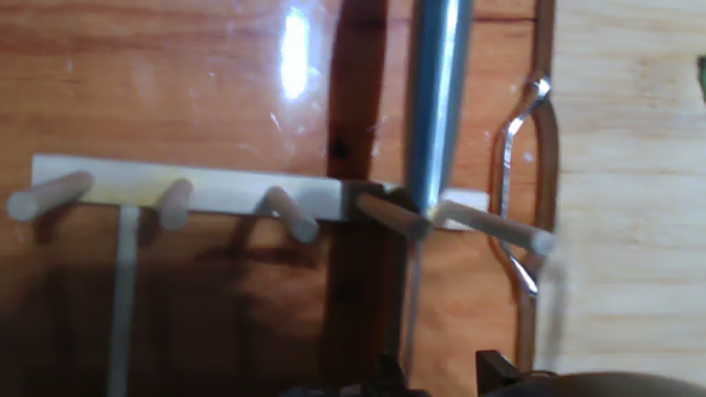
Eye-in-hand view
range to the surface at (123, 158): 11.7 inches.
the surface at (556, 103) camera range: 12.8 inches.
the surface at (142, 316) to the surface at (286, 292) straight line: 2.8 inches.
the surface at (286, 292) distance from viewpoint: 12.5 inches.
